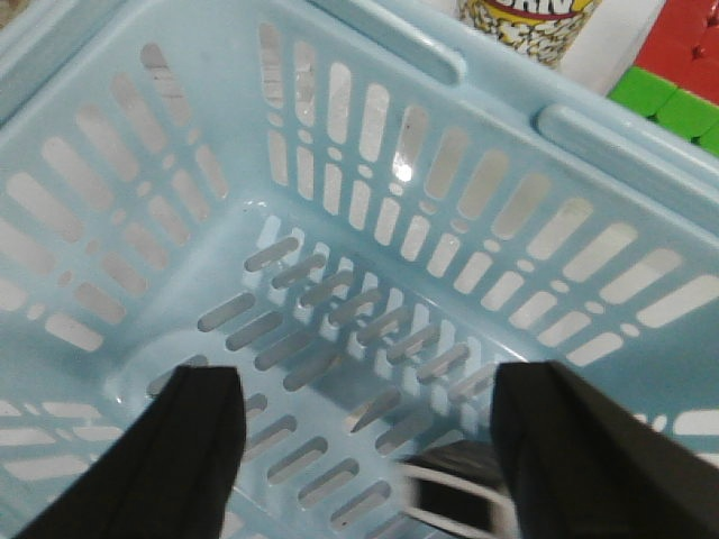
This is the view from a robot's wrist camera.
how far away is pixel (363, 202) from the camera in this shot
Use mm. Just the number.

316

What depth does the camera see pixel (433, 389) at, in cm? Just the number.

33.7

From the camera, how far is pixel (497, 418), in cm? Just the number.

11.2

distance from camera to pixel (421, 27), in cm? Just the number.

20.4

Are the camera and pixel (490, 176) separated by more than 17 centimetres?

yes

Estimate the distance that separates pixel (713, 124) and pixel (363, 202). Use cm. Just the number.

20.8

